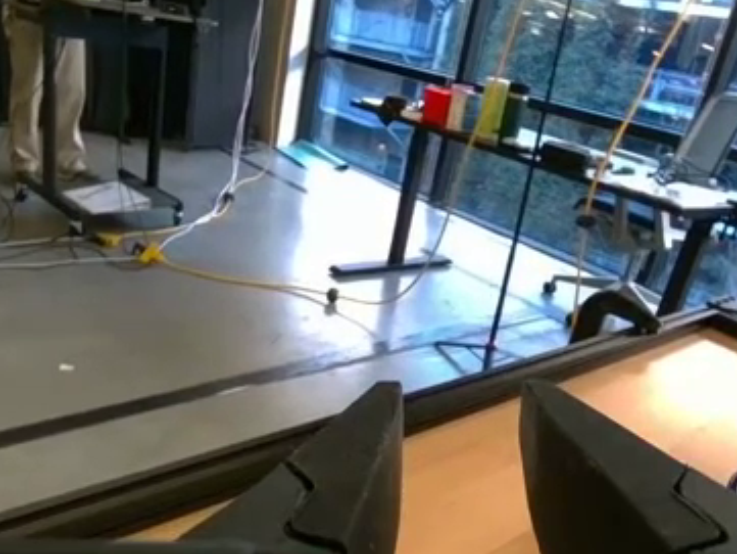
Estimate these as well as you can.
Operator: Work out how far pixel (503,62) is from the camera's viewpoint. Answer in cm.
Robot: It's roughly 339.0 cm from the lens.
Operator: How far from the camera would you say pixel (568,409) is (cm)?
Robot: Roughly 9.2 cm from the viewpoint.
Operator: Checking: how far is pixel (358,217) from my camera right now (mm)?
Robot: 3854 mm or so.
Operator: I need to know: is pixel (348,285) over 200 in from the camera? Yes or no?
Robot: No.
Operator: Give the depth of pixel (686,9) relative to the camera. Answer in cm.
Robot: 303.7 cm or so.
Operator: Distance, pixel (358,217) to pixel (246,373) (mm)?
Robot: approx 1913 mm
